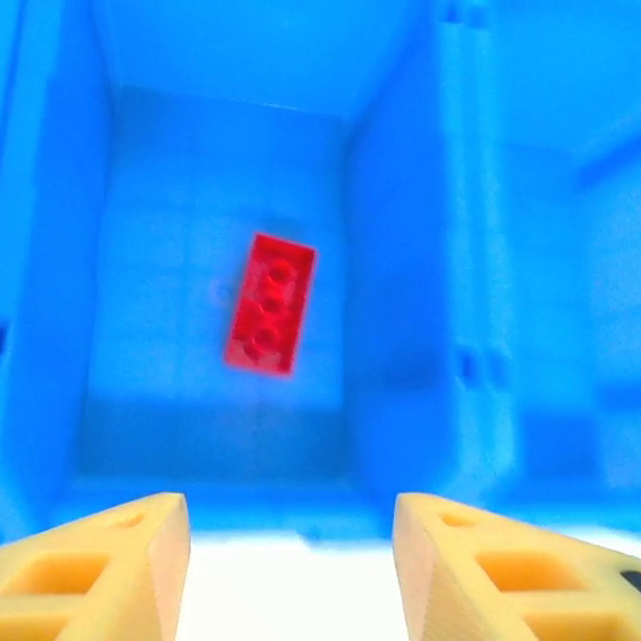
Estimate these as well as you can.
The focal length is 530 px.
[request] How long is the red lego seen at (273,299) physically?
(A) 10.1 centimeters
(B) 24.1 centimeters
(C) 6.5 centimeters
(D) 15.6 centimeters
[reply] C
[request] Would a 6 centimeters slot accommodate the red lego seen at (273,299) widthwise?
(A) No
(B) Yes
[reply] B
